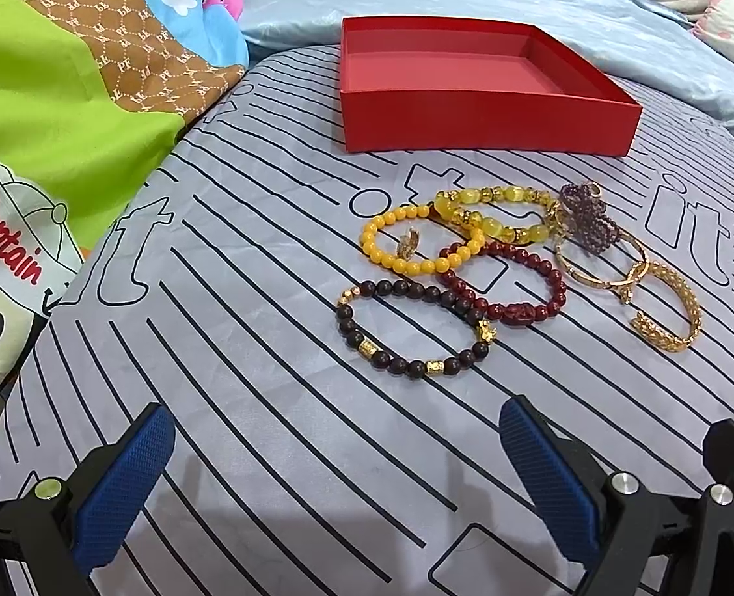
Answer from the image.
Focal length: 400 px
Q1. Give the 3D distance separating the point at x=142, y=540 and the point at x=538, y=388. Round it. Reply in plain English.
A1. The point at x=142, y=540 and the point at x=538, y=388 are 7 in apart.

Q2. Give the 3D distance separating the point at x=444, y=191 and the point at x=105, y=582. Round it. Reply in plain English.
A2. The point at x=444, y=191 and the point at x=105, y=582 are 11 in apart.

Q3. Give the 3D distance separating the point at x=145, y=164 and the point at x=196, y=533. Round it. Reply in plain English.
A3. The point at x=145, y=164 and the point at x=196, y=533 are 11 in apart.

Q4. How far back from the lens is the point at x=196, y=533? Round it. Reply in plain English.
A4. The camera is separated from the point at x=196, y=533 by 5 in.

